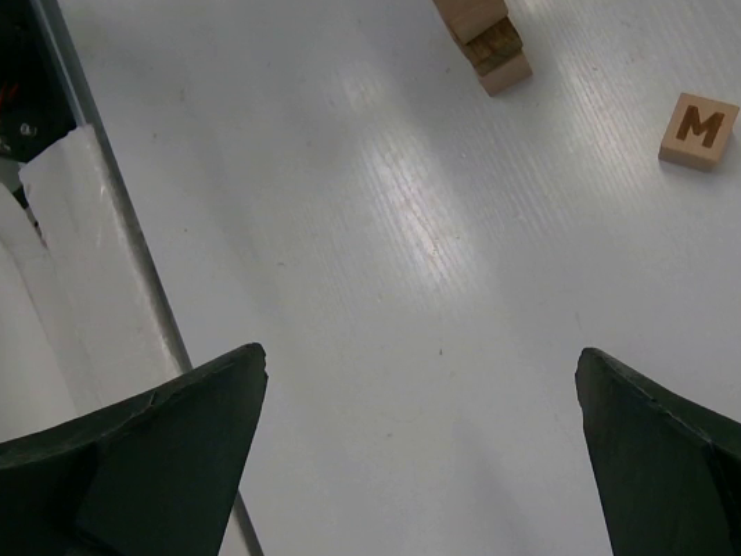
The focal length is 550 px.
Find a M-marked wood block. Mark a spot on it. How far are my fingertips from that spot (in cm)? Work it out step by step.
Where the fingertips would meet: pixel (420, 358), depth ≈ 14.9 cm
M-marked wood block: pixel (700, 128), depth ≈ 27.8 cm
Ahead = object depth - fingertip depth = 27.8 - 14.9 = 12.9 cm
Right of the fingertips ≈ 13.9 cm
Down from the fingertips ≈ -10.2 cm
Total distance = √(ahead² + right² + down²) = √(12.9² + 13.9² + (-10.2)²) = 21.5 cm
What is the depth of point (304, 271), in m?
0.390
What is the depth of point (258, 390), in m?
0.146
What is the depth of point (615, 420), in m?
0.116
